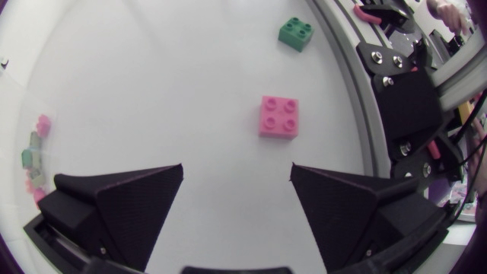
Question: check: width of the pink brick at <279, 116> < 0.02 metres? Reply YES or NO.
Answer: NO.

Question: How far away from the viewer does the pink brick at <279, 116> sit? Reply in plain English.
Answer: The depth of the pink brick at <279, 116> is 0.135 metres.

